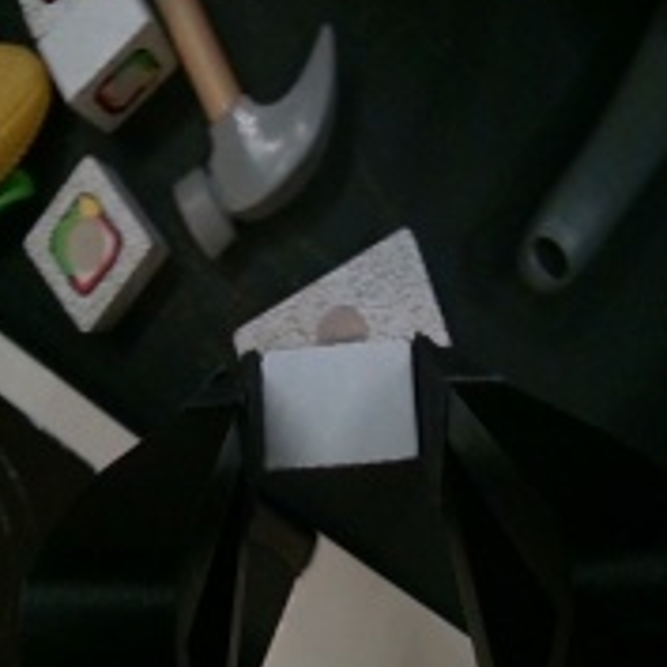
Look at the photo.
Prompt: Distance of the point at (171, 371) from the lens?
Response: Approximately 23.1 centimetres.

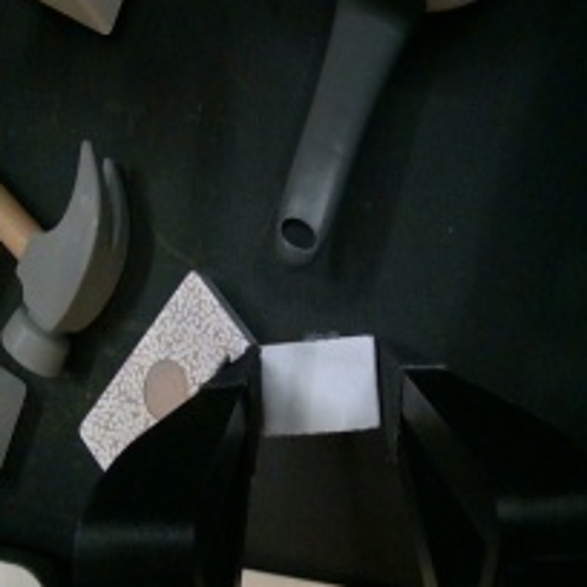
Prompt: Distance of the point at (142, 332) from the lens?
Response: Approximately 19.8 centimetres.

